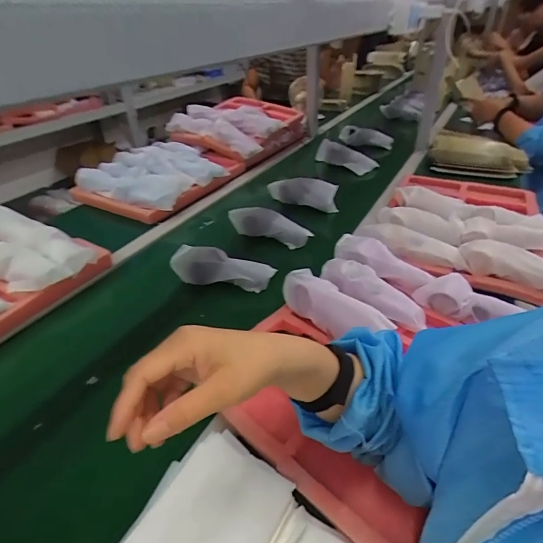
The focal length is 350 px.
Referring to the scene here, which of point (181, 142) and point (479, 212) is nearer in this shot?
point (479, 212)

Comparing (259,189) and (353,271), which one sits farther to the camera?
(259,189)

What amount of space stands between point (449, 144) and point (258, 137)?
2.104ft

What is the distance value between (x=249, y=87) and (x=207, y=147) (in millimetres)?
745

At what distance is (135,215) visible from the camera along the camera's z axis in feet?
2.93

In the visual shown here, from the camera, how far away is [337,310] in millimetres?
530

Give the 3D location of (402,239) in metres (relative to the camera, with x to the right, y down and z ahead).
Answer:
(0.267, -0.065, 0.718)

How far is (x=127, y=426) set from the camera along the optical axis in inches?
9.35

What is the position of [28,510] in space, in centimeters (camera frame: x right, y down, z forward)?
(-26.2, 25.8, 38.1)

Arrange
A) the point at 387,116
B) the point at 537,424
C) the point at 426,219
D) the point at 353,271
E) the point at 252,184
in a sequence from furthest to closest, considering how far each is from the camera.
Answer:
the point at 387,116, the point at 252,184, the point at 426,219, the point at 353,271, the point at 537,424

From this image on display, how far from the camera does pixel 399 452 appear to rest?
0.34 m

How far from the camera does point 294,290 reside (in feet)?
1.86

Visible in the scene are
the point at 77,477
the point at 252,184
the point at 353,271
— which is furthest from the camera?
the point at 252,184

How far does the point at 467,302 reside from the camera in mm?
538

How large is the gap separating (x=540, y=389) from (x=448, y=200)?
71.6 centimetres

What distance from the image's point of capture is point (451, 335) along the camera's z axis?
33.5cm

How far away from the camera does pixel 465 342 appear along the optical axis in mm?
313

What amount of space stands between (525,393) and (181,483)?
1.071 ft

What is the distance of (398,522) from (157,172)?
0.89 meters

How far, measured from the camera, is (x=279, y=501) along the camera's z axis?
374mm

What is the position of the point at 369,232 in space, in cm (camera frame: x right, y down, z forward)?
(20.4, -8.1, 73.2)

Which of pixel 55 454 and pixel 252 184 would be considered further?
pixel 252 184

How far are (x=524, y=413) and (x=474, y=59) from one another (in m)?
2.47
